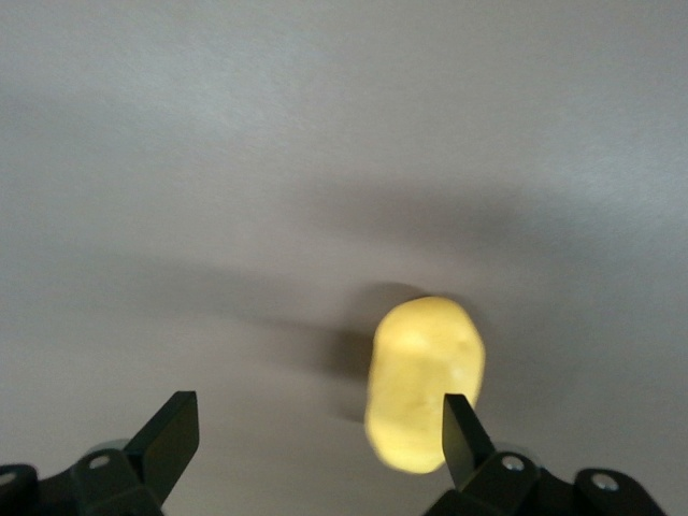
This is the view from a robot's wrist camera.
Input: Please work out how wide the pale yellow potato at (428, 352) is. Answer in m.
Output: 0.053 meters.
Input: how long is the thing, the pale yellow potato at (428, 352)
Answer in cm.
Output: 8.7 centimeters.
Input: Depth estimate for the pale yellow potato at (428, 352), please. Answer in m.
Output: 0.190 meters.
